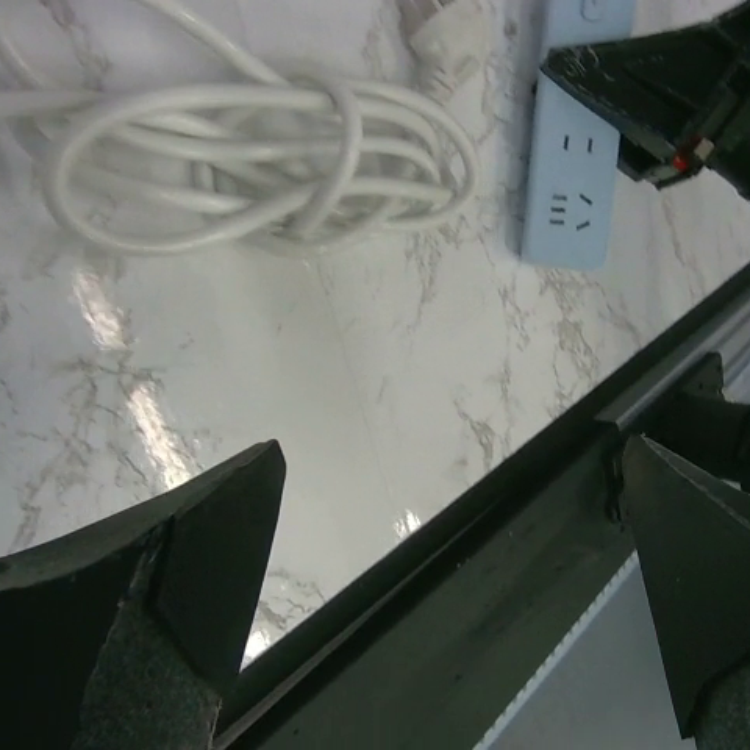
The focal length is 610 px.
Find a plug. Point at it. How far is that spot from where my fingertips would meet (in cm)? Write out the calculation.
Where the fingertips would meet: pixel (450, 454), depth ≈ 14.9 cm
Plug: pixel (446, 35), depth ≈ 26.1 cm
Forward = object depth - fingertip depth = 26.1 - 14.9 = 11.2 cm
Right of the fingertips ≈ -0.3 cm
Down from the fingertips ≈ -16.6 cm
Total distance = √(forward² + right² + down²) = √(11.2² + (-0.3)² + (-16.6)²) = 20.0 cm
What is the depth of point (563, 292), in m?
0.389
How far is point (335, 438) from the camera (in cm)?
27.4
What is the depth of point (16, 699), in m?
0.062
